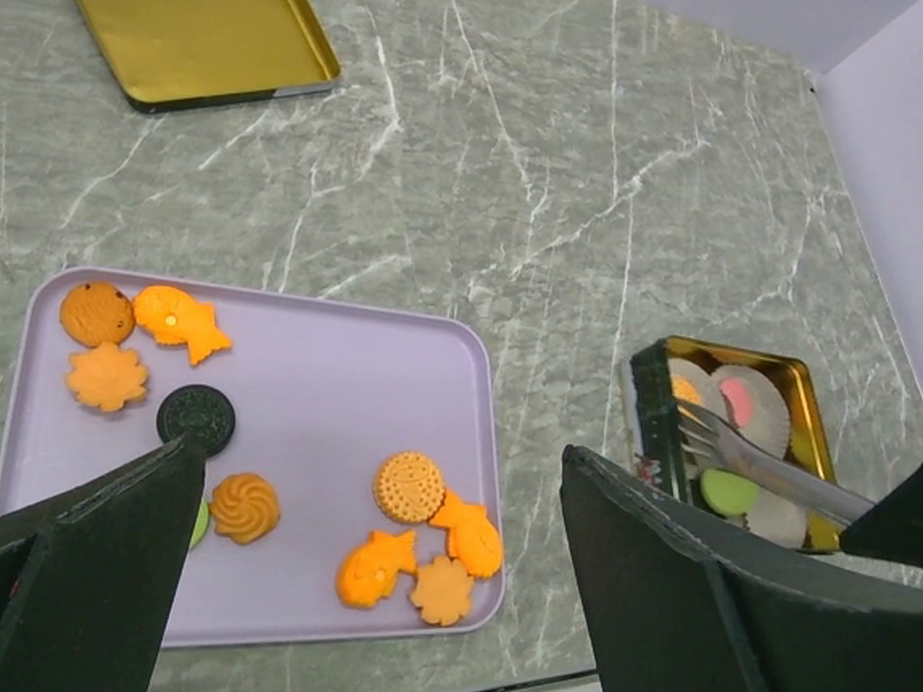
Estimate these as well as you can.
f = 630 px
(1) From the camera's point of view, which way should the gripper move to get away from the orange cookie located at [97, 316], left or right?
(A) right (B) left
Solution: A
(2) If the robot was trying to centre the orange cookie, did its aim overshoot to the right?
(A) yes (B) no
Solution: A
